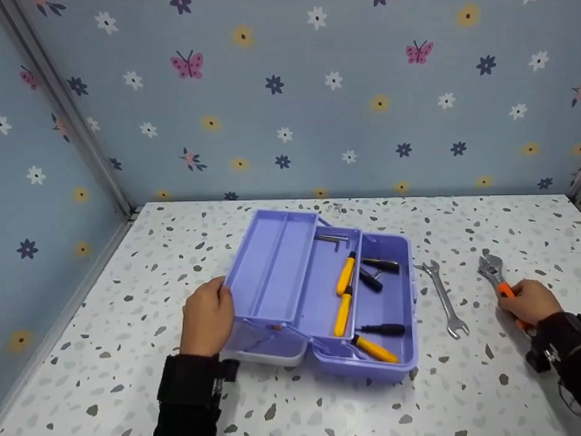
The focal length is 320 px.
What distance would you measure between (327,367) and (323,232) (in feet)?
0.80

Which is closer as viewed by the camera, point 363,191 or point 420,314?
point 420,314

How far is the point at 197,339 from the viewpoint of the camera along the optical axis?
1.377 feet

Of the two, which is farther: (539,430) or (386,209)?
(386,209)

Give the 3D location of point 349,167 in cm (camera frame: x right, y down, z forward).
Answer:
(14.8, -12.6, 79.6)

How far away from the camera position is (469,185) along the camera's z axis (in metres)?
0.79

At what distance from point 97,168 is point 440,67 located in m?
0.81

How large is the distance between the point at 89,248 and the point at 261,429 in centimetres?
59.2

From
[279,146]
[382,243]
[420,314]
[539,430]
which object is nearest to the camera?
[539,430]

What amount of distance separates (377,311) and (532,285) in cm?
26.0

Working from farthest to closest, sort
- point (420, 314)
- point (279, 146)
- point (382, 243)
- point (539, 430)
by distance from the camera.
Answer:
point (279, 146)
point (382, 243)
point (420, 314)
point (539, 430)

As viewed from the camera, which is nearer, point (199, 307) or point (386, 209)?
point (199, 307)

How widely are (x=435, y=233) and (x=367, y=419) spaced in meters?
0.43

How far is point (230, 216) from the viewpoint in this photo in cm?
82.9

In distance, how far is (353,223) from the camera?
2.530ft

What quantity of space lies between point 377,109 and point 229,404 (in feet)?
2.06

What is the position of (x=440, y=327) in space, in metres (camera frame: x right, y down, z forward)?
(0.266, 0.195, 0.543)

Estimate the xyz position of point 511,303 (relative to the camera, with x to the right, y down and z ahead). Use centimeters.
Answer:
(37.1, 14.4, 50.0)

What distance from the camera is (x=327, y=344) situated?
1.523ft

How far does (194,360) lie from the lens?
408 millimetres

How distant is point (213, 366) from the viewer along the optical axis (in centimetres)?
41.4

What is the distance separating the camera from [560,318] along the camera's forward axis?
41.3cm

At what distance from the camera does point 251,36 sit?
2.105 ft
